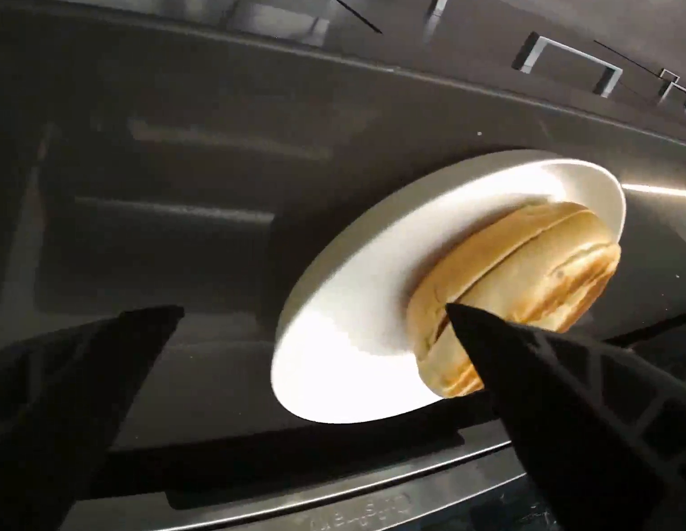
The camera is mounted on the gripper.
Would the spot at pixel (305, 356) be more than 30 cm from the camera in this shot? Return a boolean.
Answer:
false
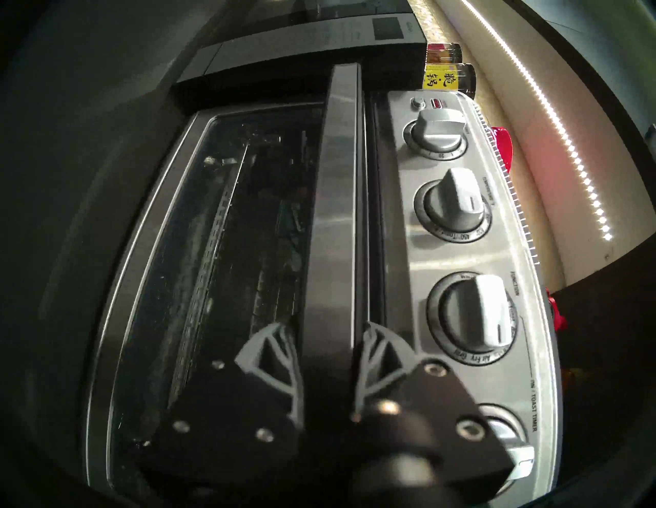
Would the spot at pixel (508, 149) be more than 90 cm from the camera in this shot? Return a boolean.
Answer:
false
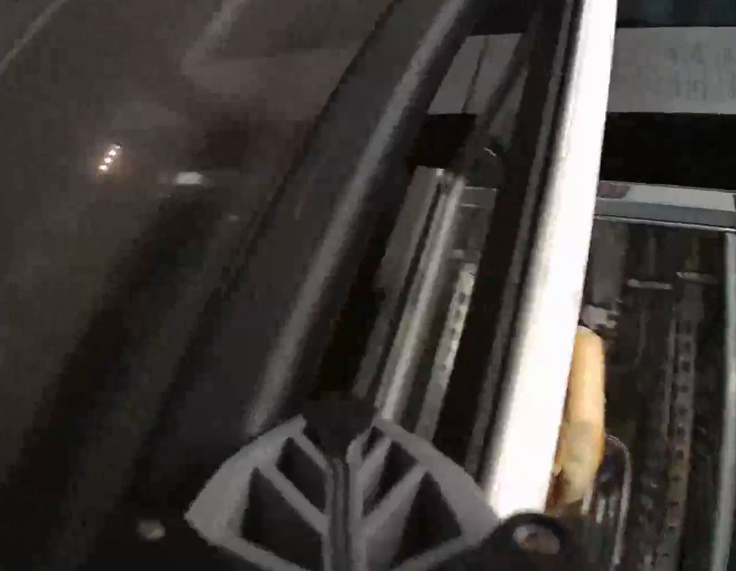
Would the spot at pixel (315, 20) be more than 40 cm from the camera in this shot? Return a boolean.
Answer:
false
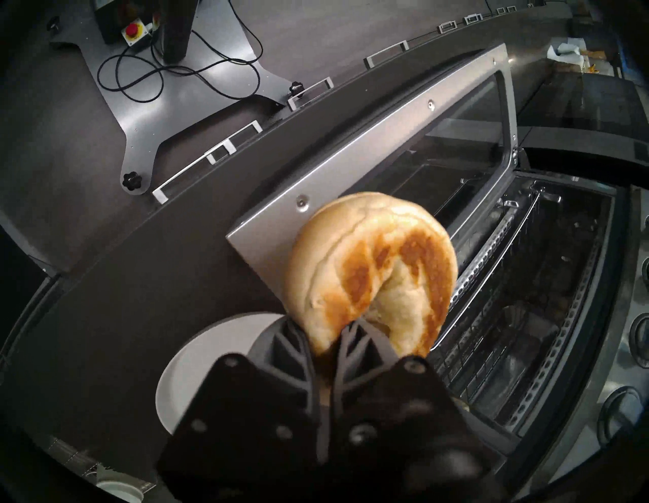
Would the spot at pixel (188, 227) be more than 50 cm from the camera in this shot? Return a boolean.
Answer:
false
